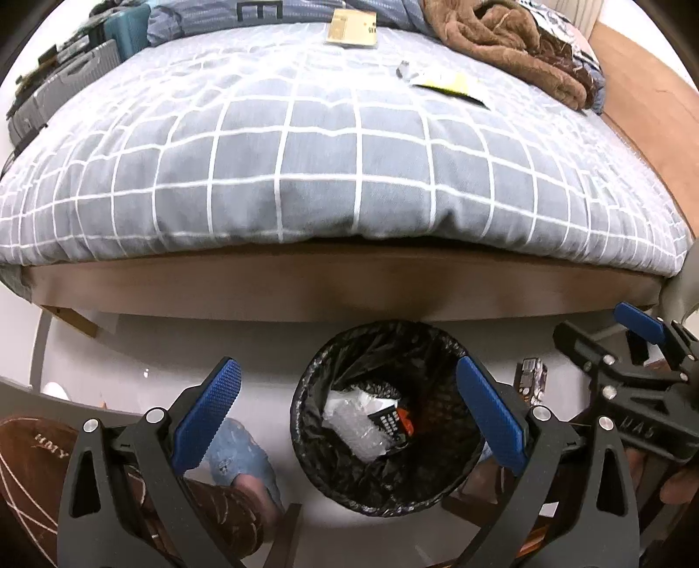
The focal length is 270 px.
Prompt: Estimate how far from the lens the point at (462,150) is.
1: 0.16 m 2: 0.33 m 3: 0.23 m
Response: 1: 0.16 m

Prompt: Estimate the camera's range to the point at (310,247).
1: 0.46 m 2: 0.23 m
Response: 2: 0.23 m

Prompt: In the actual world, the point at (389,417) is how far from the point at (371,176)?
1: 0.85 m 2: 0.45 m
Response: 2: 0.45 m

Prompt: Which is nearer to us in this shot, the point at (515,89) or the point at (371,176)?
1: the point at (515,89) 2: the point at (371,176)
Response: 2: the point at (371,176)

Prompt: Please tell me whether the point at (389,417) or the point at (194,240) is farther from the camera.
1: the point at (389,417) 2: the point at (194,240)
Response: 1: the point at (389,417)

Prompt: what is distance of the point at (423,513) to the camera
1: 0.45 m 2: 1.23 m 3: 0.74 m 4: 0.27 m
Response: 1: 0.45 m

